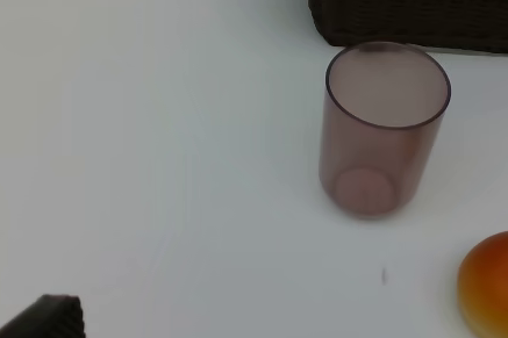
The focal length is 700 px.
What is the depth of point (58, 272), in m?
0.42
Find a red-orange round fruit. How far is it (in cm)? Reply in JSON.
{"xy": [506, 273], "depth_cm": 38.8}
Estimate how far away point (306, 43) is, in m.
0.57
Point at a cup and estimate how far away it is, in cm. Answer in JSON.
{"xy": [386, 101], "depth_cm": 44.0}
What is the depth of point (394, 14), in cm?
51.8
